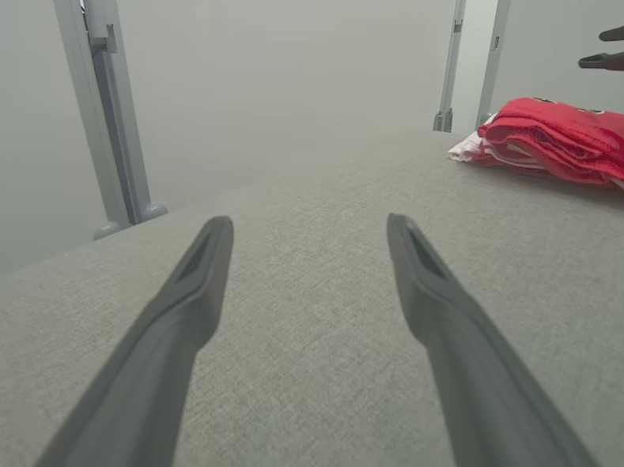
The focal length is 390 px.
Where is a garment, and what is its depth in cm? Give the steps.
Location: (569, 142)
Edge pixels: (574, 183), (591, 109)
Size in pixels = √((591 - 574)² + (183 - 109)²) = 76 px
Actual size ≈ 6.5 cm
Depth = focal length · actual size / size in pixels = 390 · 6.5 / 76 = 33.4 cm
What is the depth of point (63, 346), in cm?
17.4
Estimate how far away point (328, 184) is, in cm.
35.5
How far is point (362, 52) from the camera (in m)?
0.849
